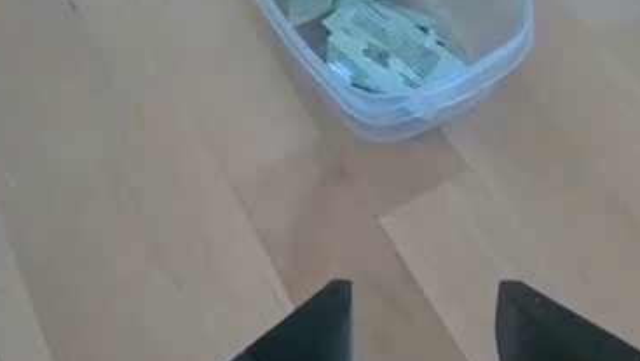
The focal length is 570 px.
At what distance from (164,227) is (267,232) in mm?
44

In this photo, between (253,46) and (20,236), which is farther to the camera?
(253,46)

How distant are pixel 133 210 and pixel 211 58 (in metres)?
0.084

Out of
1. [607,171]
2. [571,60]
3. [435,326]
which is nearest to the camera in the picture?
[435,326]

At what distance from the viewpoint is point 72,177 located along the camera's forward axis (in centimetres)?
26.3

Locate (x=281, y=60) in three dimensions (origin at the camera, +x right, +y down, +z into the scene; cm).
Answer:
(-1.8, -5.7, 28.0)

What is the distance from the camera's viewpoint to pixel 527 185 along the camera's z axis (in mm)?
238

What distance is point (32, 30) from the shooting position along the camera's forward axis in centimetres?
30.3

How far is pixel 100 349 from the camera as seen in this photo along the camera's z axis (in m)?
0.226

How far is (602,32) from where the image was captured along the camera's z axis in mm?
270

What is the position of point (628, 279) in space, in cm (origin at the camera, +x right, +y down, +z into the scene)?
(12.4, 4.0, 21.5)

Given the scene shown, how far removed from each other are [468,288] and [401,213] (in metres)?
0.042

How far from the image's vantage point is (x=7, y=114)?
0.281 m

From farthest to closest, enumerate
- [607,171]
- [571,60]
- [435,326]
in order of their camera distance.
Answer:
1. [571,60]
2. [607,171]
3. [435,326]

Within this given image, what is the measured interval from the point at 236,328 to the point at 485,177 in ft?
0.402

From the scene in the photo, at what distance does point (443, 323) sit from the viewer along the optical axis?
0.216 meters

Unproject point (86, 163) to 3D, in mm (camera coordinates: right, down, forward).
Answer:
(-104, -7, 265)

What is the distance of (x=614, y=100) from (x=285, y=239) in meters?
0.163

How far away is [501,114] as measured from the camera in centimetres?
25.5

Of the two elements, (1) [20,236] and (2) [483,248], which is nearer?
(2) [483,248]

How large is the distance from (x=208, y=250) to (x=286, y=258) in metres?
0.033

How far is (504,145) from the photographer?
0.814 ft
